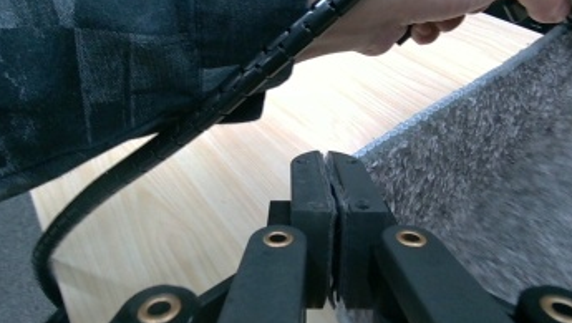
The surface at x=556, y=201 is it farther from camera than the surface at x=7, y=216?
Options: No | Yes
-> No
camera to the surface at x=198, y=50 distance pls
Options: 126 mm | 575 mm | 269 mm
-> 126 mm
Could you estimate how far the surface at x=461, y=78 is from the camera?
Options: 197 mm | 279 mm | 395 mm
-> 395 mm
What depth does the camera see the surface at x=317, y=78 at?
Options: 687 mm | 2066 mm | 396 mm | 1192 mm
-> 396 mm
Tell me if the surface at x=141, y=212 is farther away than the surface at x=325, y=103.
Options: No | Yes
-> No
